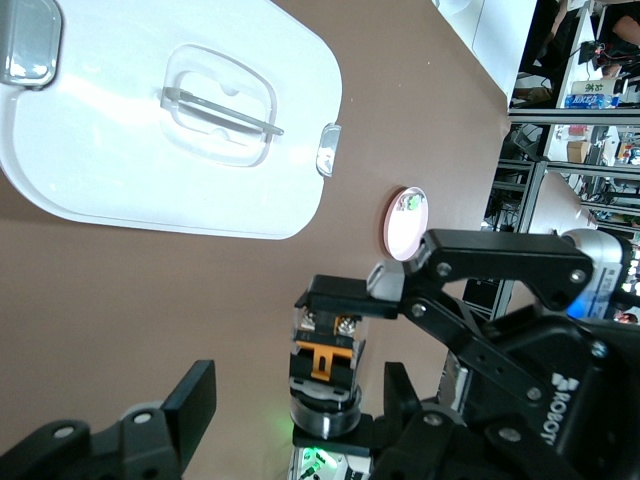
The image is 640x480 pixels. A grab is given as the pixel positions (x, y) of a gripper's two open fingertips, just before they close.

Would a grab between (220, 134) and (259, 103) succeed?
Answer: Yes

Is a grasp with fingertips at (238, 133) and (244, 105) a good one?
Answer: Yes

